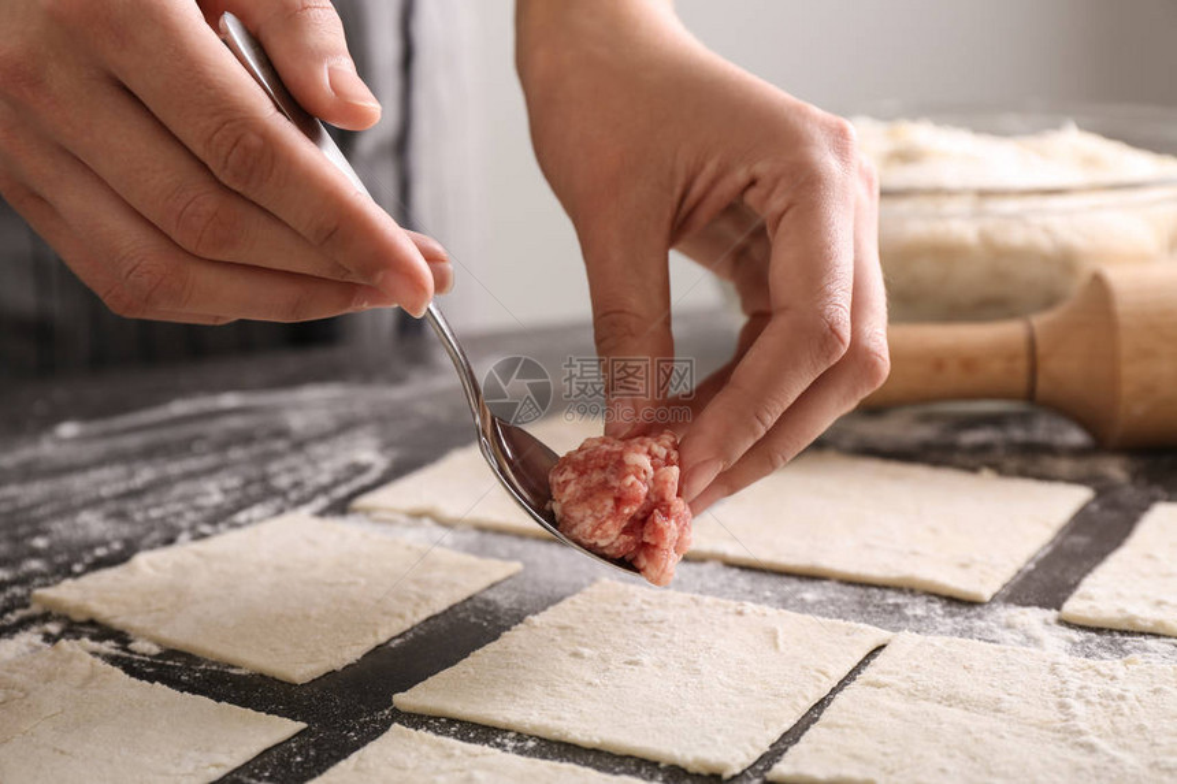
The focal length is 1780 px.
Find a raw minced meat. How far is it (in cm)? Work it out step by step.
Pixel: (624, 501)
Edges: (574, 449), (680, 558)
Span in pixels = √((680 - 574)² + (558 - 449)²) = 152 px
Physical span ≈ 3.7 cm
Depth = focal length × physical span / span in pixels = 1780 × 3.7 / 152 = 43.3 cm
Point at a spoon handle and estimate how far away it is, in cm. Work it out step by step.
Pixel: (335, 156)
Edges: (229, 17), (487, 427)
Span in pixels = √((487 - 229)² + (427 - 17)²) = 484 px
Physical span ≈ 11.1 cm
Depth = focal length × physical span / span in pixels = 1780 × 11.1 / 484 = 40.8 cm
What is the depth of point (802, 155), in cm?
43.5
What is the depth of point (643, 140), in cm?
45.6
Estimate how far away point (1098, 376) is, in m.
0.585
